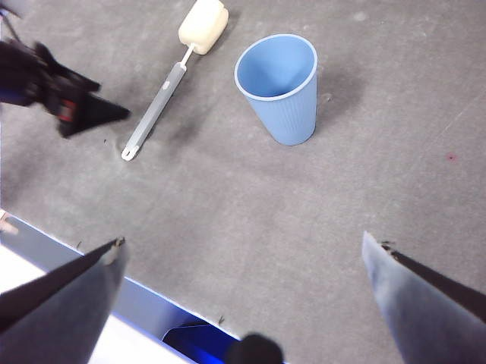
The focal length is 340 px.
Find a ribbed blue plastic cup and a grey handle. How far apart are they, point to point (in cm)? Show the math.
Ribbed blue plastic cup: at (276, 77), depth ≈ 39.5 cm
Grey handle: at (175, 77), depth ≈ 50.7 cm
Offset across the image ≈ 14.4 cm
Depth offset = 50.7 - 39.5 = 11.2 cm
Straight-line distance = √(offset across the image² + depth offset²) = √(14.4² + 11.2²) = 18.2 cm
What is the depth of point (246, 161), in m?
0.426
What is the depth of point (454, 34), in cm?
41.7
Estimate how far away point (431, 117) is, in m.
0.381
